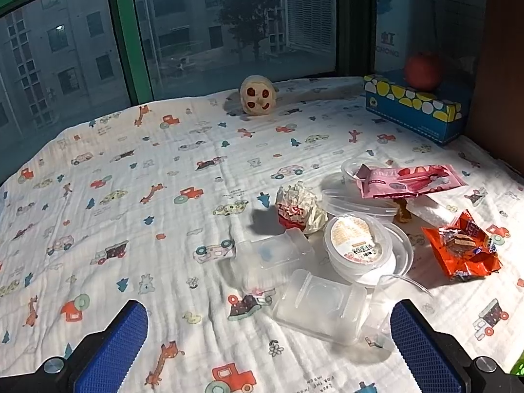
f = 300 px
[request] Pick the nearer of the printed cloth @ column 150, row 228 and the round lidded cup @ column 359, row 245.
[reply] the round lidded cup
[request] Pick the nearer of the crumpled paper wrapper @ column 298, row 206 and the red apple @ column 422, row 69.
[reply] the crumpled paper wrapper
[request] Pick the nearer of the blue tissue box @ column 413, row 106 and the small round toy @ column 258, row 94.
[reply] the blue tissue box
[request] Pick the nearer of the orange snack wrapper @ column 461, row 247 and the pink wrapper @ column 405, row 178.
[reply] the orange snack wrapper
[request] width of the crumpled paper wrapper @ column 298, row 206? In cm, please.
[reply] 4.8 centimetres
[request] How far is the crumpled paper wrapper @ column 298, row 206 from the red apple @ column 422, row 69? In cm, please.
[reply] 40.1 centimetres
